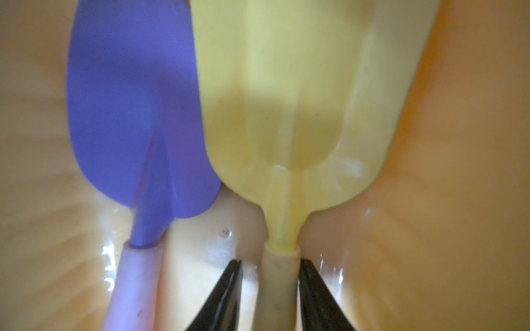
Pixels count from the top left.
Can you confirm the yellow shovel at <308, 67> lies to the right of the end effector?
Yes.
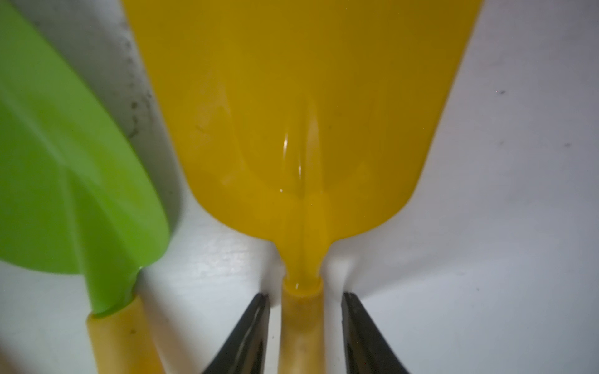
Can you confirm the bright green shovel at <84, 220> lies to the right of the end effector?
No.
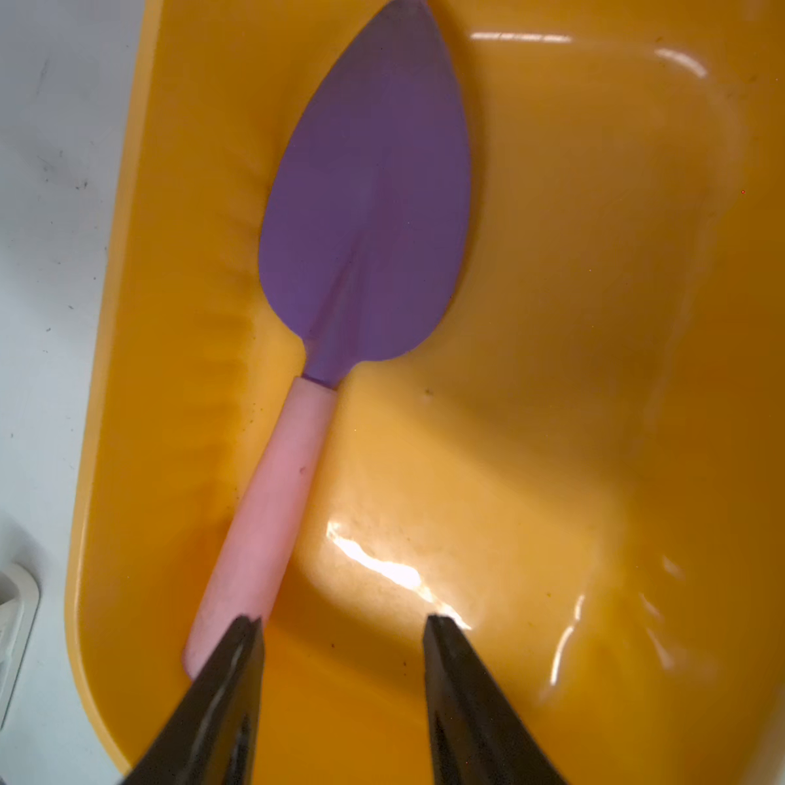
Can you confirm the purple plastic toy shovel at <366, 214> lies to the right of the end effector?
Yes.
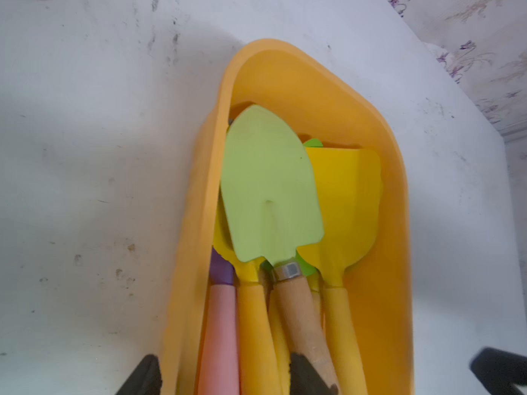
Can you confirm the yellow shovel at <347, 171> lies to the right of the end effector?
Yes.
